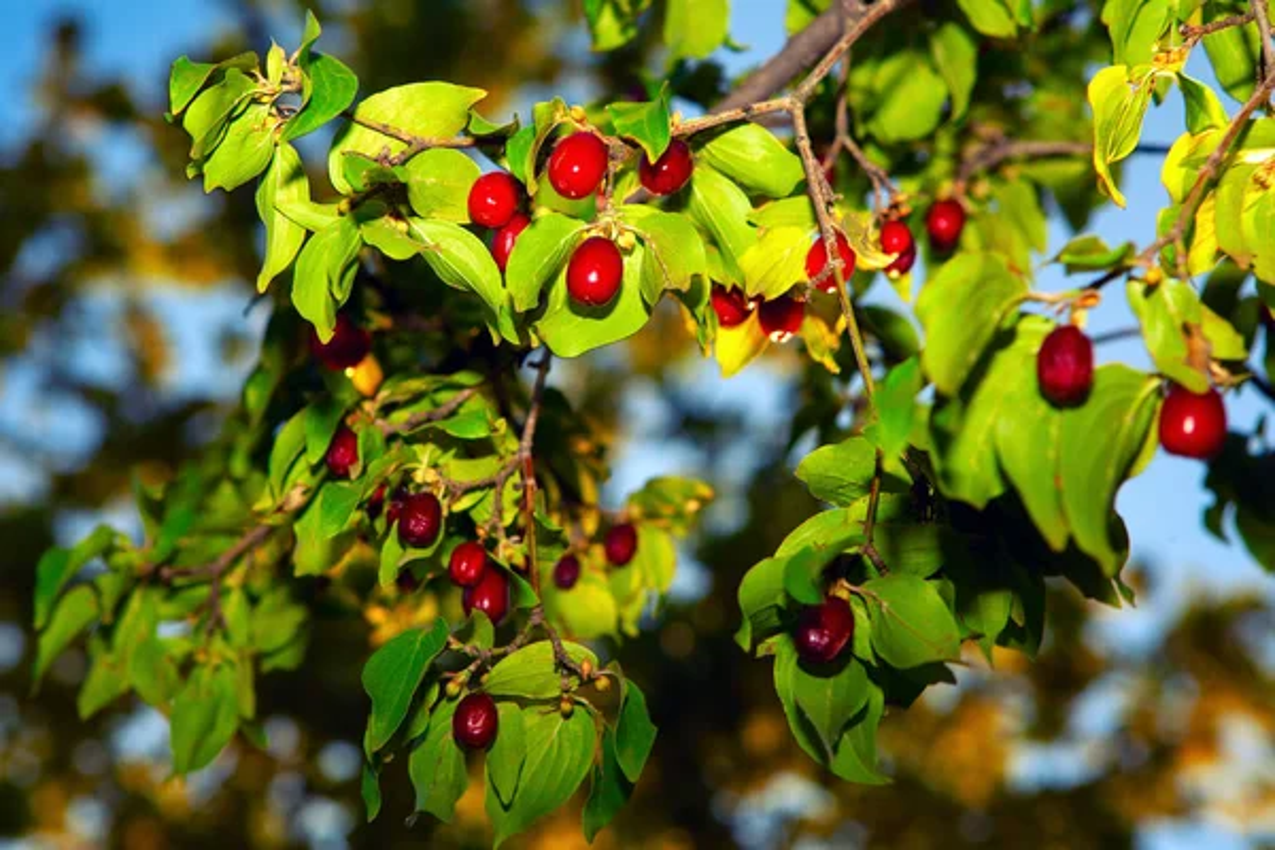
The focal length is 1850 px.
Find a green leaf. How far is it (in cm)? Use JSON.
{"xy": [1106, 455], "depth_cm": 39.7}
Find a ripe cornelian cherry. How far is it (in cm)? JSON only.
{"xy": [1065, 366], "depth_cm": 39.9}
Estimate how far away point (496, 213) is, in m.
0.48
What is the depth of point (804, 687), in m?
0.47
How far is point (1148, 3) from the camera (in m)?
0.51
